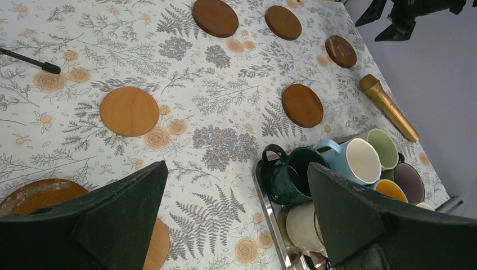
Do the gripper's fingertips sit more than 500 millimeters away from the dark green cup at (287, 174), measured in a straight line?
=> No
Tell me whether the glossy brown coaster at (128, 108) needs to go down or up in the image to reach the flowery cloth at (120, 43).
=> up
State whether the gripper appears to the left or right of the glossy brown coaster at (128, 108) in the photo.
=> right
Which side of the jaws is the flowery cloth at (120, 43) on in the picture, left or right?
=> left
